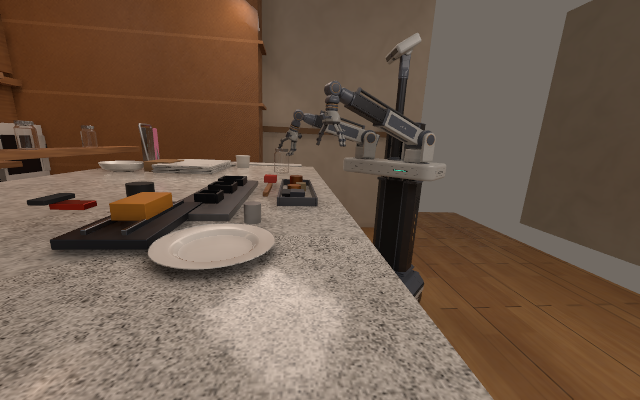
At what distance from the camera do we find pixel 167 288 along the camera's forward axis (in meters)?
0.36

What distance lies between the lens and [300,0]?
114.58 inches

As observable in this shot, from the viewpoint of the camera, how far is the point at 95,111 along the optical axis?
256.2 cm

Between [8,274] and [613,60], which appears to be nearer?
[8,274]

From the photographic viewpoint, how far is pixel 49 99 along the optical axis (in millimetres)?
2498

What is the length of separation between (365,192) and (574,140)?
2.85 metres

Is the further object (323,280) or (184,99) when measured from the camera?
(184,99)

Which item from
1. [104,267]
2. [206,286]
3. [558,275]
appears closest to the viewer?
[206,286]

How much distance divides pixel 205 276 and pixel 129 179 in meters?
1.12

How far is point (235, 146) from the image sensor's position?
109.24 inches

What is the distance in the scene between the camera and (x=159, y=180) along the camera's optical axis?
122.2cm

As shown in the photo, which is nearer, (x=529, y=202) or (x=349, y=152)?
(x=349, y=152)

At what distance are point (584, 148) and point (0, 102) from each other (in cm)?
643.5

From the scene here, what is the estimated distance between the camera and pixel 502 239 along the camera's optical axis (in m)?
3.37

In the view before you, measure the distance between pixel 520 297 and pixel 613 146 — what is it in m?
2.48

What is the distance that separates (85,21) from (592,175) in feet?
19.11

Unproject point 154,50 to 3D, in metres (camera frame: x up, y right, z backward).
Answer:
(1.467, -1.624, -2.496)

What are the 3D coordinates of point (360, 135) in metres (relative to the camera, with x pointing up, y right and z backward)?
(0.408, 0.256, -1.607)

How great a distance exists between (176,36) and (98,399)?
3.13 meters

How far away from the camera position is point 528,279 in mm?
2348

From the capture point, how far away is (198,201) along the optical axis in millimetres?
748

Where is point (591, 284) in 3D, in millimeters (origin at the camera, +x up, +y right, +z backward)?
(-767, 2464, -2308)

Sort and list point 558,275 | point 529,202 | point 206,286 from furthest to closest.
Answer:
1. point 529,202
2. point 558,275
3. point 206,286
